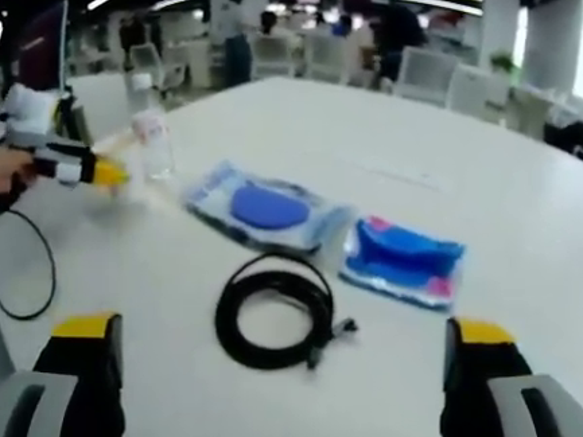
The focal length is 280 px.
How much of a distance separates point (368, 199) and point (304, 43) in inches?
109.89

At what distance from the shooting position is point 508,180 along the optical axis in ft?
1.54

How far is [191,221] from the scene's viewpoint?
1.195 feet

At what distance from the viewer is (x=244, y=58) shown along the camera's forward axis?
3.00 m

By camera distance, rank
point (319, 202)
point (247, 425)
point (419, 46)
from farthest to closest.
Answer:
1. point (419, 46)
2. point (319, 202)
3. point (247, 425)

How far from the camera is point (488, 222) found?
36.5 cm

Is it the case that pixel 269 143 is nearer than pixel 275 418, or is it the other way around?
pixel 275 418

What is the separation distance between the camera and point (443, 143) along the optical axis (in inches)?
23.30

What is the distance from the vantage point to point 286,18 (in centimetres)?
295.3

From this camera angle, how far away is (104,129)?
1.69 metres

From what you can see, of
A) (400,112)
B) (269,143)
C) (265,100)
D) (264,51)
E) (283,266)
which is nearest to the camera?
(283,266)

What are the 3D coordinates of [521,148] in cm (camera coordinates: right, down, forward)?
(67.9, -18.5, 61.7)

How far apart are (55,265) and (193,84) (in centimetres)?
445.1

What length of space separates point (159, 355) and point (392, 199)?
36.4cm

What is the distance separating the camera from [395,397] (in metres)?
0.19

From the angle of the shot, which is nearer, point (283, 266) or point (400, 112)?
point (283, 266)

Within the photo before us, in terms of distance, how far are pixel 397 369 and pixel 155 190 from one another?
1.359 feet

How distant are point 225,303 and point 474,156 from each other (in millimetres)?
603

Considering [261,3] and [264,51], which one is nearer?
[264,51]

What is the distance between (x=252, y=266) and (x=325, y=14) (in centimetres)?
371.5

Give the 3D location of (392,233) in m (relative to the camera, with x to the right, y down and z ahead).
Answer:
(0.125, 0.020, 0.339)

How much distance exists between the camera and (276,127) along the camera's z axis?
0.63 m

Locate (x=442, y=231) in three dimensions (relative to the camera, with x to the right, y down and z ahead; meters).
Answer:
(0.206, 0.022, 0.353)
